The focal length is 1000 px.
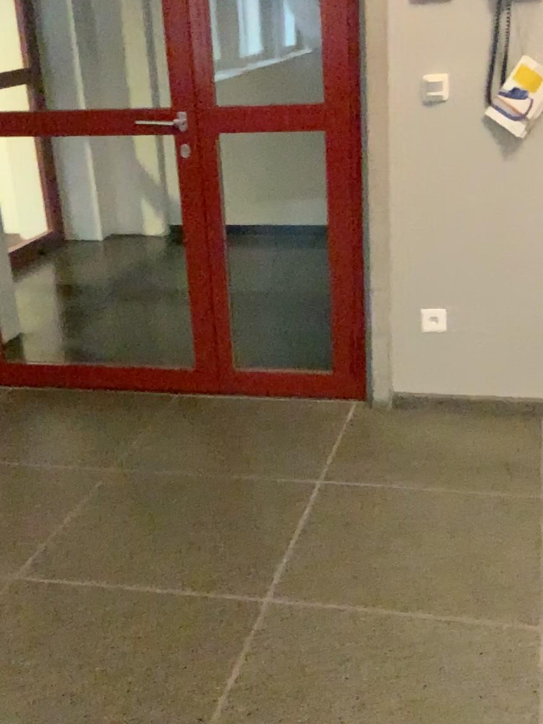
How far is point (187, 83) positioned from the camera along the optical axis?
11.7 ft

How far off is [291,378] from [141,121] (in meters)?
1.12

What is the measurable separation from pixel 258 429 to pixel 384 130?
3.73 feet

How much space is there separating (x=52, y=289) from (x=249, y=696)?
10.3ft

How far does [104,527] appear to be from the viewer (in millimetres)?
2974

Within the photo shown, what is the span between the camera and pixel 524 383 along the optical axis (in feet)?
11.7

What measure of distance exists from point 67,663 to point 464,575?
3.43 ft

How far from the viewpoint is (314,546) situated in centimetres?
280

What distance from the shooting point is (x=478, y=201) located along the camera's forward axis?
11.1ft

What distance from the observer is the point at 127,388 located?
4.05 m

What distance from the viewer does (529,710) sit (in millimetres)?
2107

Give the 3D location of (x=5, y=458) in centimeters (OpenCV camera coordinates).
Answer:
(-93, 34, 349)

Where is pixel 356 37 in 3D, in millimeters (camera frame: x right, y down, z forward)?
(285, -1086, 3359)

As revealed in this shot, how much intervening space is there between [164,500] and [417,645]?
1.06 m

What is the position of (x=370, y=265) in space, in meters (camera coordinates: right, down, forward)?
(0.36, -0.35, 3.61)

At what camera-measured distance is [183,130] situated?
3.59 m

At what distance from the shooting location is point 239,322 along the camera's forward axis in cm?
406
